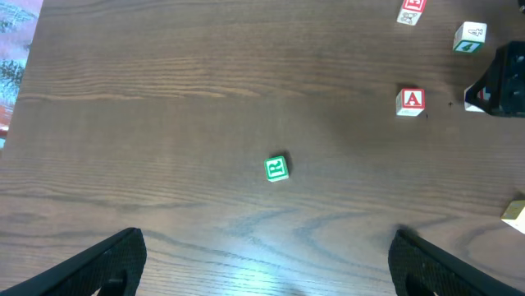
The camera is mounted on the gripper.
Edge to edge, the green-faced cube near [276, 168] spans 30 millimetres.
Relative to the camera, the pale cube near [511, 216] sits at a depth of 332 millimetres.
